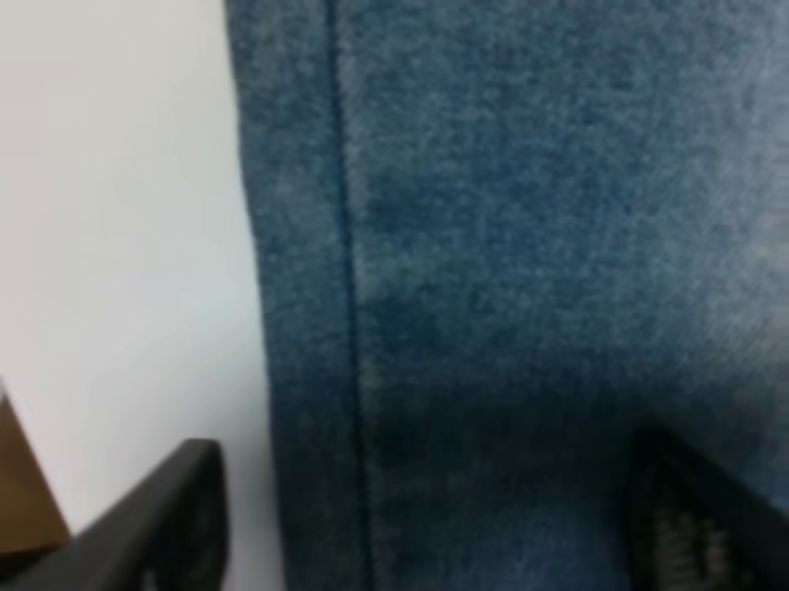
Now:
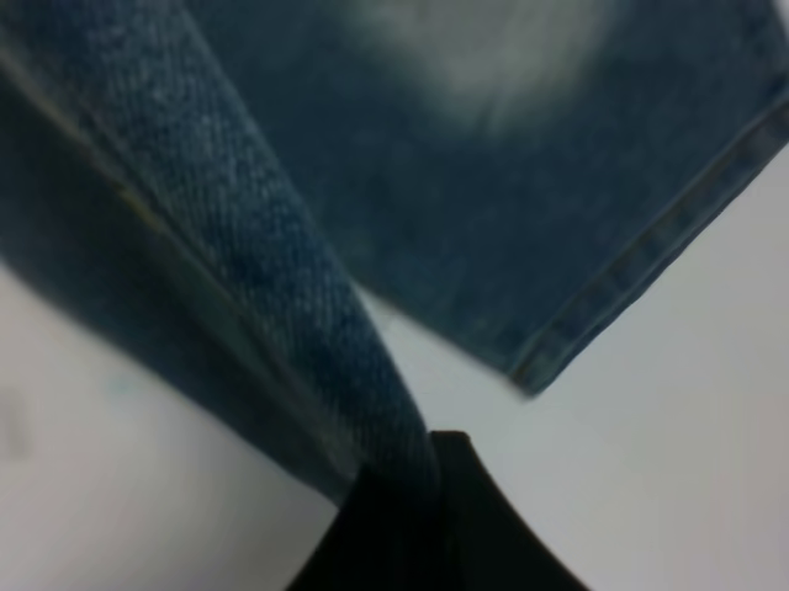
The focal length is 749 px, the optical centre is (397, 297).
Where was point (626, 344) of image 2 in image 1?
out of view
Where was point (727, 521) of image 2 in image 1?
out of view
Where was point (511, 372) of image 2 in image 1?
out of view
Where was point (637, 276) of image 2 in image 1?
out of view
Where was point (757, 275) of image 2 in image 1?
out of view
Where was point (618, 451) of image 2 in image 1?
out of view
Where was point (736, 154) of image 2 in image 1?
out of view
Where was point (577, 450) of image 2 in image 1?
out of view
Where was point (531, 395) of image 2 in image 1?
out of view
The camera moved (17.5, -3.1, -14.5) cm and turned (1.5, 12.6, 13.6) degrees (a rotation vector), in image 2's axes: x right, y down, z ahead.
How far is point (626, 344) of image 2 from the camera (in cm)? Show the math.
Match in image 1: out of view, so can't triangulate
Depth by eye ≈ 35.3 cm
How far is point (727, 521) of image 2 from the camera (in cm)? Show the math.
Match in image 1: out of view, so can't triangulate
Depth by eye ≈ 41.5 cm
